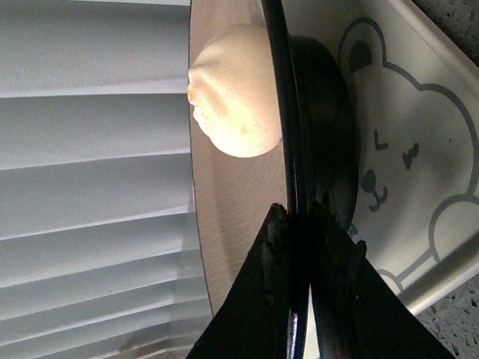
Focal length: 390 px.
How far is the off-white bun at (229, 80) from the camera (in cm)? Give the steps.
True size ≈ 5.4 cm
Edges: (223, 30), (240, 156)
Size in the image = sqrt((240 - 223)^2 + (156 - 30)^2) = 127 px
Depth = focal length * true size / size in the image = 390 * 5.4 / 127 = 16.6 cm
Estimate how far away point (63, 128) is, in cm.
45.0
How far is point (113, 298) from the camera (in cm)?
81.3
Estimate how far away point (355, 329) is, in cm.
6.1
